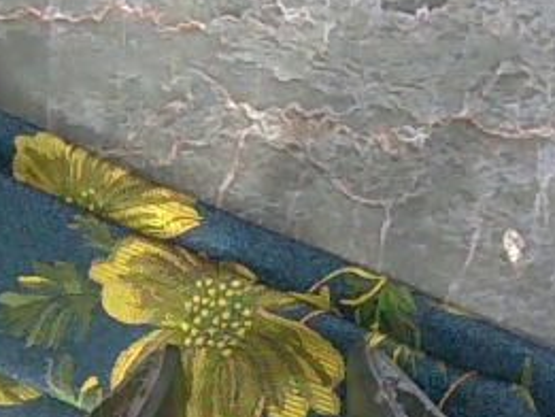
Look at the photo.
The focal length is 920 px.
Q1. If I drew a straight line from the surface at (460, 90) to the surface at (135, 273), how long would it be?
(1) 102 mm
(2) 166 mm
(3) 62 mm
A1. 3

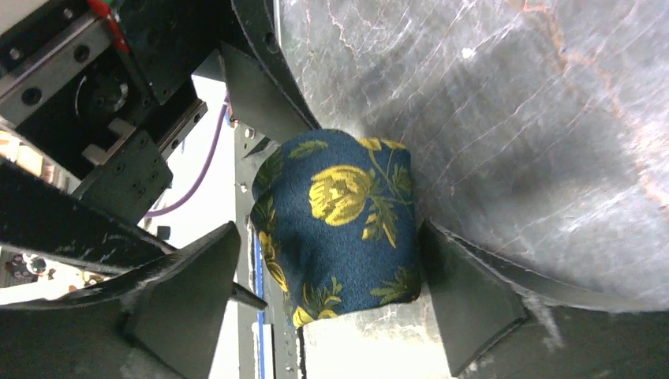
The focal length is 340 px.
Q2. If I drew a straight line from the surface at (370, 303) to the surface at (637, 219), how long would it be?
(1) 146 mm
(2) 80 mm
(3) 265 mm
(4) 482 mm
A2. 2

